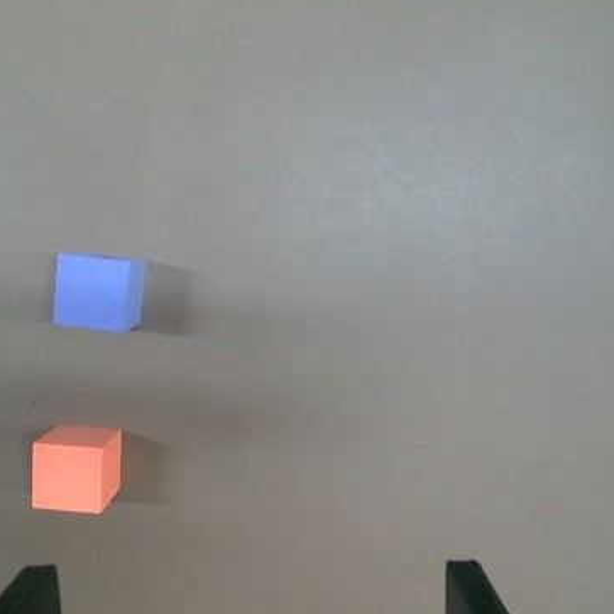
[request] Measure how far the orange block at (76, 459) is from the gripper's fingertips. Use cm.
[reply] 44.7 cm
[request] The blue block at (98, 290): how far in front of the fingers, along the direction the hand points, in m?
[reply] 0.389 m
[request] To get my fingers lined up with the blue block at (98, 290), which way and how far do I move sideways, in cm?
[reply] left by 15.0 cm
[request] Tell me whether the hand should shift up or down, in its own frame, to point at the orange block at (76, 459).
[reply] down
